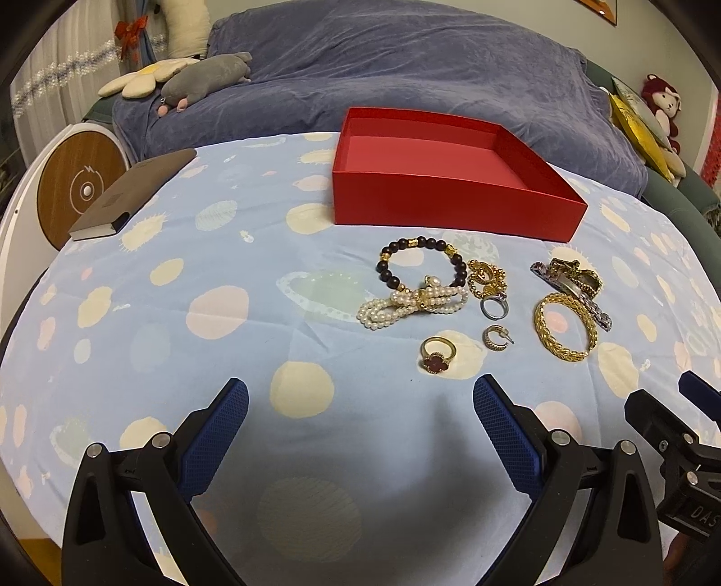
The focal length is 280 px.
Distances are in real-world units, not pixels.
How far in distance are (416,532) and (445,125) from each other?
461 mm

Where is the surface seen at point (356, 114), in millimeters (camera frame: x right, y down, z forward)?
(-8, -272, 336)

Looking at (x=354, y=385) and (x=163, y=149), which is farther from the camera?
(x=163, y=149)

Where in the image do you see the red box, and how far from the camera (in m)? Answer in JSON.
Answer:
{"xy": [450, 208], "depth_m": 0.211}

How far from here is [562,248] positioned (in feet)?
0.739

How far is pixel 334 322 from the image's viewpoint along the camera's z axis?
169mm

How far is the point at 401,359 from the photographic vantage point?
0.154m

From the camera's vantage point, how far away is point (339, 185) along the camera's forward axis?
0.198m

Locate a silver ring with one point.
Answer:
(494,308)

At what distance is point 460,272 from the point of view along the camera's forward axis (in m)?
0.192

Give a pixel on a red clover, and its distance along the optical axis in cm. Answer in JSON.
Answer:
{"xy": [437, 355], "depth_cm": 14.2}

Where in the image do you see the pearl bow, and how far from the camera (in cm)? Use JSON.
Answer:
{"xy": [412, 304], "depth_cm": 16.6}

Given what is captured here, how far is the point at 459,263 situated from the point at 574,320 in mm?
106

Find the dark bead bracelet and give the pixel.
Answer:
(421,266)

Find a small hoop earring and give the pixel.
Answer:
(495, 337)

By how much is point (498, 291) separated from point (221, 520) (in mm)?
220

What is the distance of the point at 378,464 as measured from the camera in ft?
0.388

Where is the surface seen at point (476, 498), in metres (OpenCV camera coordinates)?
(0.057, 0.096, 0.104)

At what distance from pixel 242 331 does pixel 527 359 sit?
0.593 ft

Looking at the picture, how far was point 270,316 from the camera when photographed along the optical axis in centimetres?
17.0

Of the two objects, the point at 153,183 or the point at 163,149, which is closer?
the point at 153,183

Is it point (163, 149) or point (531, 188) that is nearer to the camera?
point (531, 188)

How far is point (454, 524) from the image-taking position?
97 mm
